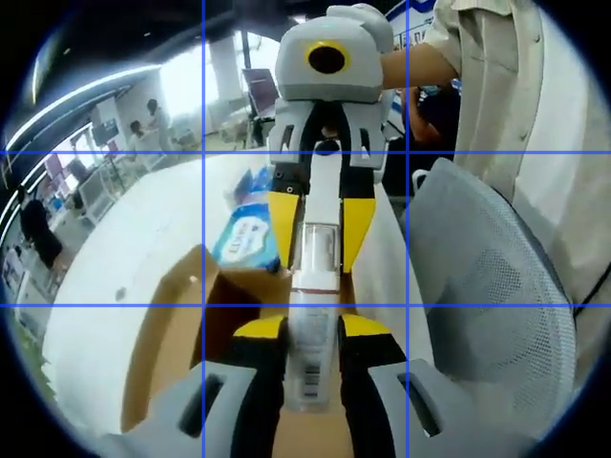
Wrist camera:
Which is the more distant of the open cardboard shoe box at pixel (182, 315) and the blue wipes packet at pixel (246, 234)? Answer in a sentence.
That would be the blue wipes packet.
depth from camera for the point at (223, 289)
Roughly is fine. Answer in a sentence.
Its depth is about 217 mm.
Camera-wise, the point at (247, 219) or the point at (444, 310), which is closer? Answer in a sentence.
The nearer one is the point at (444, 310).
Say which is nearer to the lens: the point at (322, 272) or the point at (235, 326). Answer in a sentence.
The closer one is the point at (322, 272).
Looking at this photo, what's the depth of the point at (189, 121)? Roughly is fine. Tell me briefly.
Roughly 3548 mm from the viewpoint.
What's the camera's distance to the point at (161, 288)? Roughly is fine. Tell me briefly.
Looks like 255 mm.
